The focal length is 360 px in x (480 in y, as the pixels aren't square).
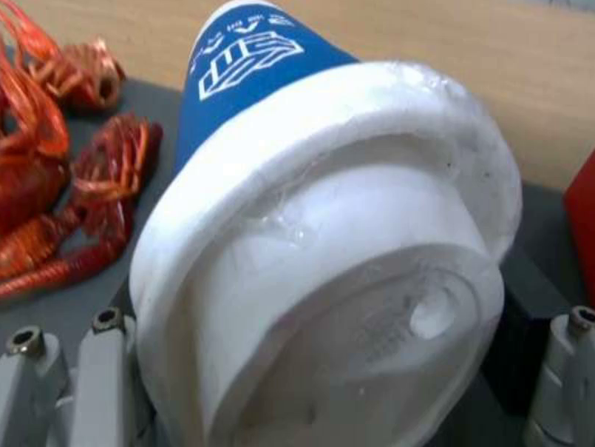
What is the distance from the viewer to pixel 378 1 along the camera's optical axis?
13.63 inches

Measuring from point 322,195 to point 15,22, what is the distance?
25.7cm

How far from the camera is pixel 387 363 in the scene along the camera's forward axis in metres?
0.08

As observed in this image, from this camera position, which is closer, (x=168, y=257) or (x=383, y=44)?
(x=168, y=257)

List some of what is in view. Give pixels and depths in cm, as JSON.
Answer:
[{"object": "white lid", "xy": [324, 246], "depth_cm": 6.4}]

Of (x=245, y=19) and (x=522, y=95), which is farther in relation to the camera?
(x=522, y=95)

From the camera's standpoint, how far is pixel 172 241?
6.5cm

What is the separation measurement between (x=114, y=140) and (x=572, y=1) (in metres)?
2.82

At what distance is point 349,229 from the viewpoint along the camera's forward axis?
0.212ft

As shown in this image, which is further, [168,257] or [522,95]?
[522,95]

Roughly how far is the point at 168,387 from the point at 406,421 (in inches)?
2.40

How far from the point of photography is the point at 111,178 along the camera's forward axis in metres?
0.16

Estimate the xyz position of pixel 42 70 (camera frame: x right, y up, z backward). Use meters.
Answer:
(-0.143, 0.064, -0.198)

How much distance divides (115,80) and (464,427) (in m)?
0.22

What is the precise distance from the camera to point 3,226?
0.486 ft

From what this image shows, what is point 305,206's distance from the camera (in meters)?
0.07

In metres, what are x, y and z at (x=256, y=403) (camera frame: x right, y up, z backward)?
(-0.009, -0.029, -0.077)

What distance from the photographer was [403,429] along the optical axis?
9.7cm
